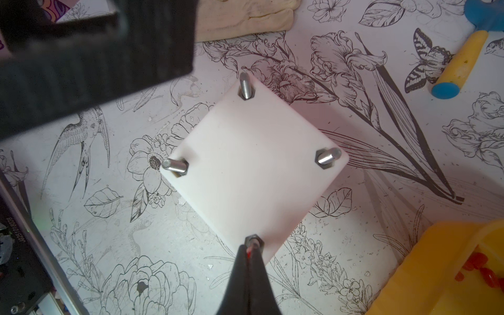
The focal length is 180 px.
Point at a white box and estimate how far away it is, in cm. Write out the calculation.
Location: (253, 163)
Edge pixels: (206, 223), (297, 112)
Span in the image = √((297 - 206)² + (223 - 112)²) = 144 px
True span ≈ 10.5 cm
Depth = focal length × true span / span in the image = 180 × 10.5 / 144 = 13.1 cm
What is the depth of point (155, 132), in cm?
26.8
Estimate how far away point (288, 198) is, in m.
0.129
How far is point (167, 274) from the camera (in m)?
0.233
